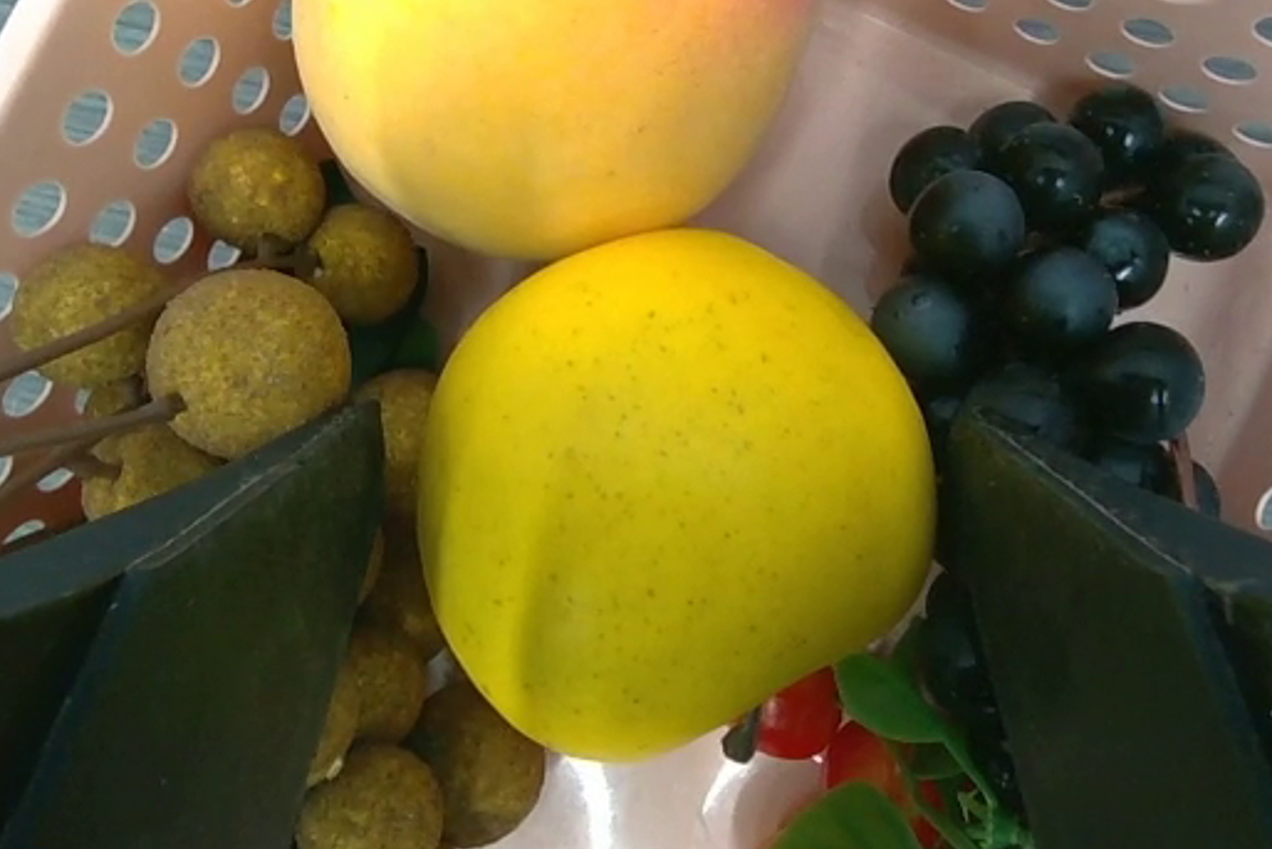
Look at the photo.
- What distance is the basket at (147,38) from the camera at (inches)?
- 5.6 in
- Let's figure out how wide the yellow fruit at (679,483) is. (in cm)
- 7.1 cm
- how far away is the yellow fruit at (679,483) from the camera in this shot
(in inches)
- 4.8 in
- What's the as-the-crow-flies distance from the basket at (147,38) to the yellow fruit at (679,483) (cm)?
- 10.2 cm
